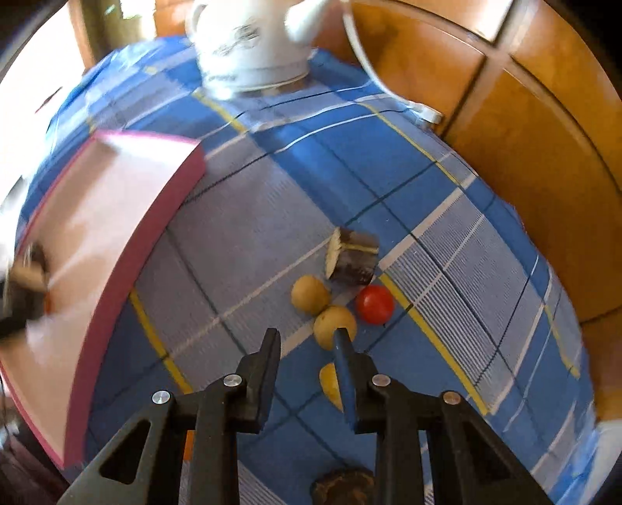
Of the point at x=409, y=133 and the point at x=102, y=227, which is a longer way from the camera?
the point at x=409, y=133

Of the point at x=227, y=184 and the point at x=470, y=132, which is a longer way from the camera?
the point at x=470, y=132

Of the point at x=427, y=347 and the point at x=500, y=183, which is a longer way from the camera?
the point at x=500, y=183

